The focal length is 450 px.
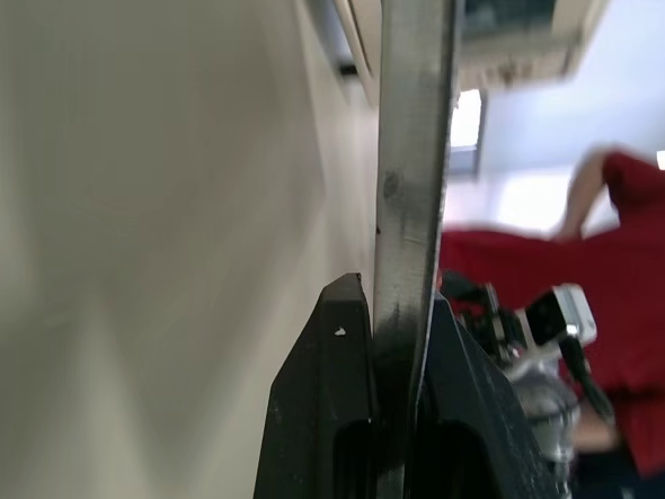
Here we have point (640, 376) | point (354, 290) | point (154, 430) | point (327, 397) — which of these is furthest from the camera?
point (640, 376)

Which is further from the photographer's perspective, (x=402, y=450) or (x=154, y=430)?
(x=154, y=430)

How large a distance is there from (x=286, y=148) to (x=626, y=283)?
85.8 cm

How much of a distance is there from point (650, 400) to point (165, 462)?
100.9 cm

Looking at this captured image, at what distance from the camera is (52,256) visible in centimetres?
9.4

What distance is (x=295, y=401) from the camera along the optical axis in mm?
64

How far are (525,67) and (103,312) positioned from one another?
0.348 metres

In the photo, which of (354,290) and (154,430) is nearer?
(354,290)

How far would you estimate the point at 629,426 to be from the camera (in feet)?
2.785

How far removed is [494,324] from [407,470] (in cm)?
34.1

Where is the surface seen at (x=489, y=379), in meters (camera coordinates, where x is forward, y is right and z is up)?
(0.067, 0.024, -0.020)

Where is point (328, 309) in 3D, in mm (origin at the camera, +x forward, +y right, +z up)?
(80, -1, -11)

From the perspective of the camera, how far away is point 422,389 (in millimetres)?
65

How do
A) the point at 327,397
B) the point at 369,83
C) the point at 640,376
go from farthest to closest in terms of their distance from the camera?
1. the point at 640,376
2. the point at 369,83
3. the point at 327,397

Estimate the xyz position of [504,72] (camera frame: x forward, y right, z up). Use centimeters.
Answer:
(34.8, 13.6, 14.0)

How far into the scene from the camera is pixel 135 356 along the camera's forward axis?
117 millimetres

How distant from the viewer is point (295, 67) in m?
0.278

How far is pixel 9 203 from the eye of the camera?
85 millimetres

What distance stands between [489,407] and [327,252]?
26.9cm

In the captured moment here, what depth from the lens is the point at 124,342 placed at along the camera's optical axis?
11.4 centimetres

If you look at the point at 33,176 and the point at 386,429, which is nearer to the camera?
the point at 386,429

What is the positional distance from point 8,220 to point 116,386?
4.8 cm

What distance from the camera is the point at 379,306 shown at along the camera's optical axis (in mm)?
62
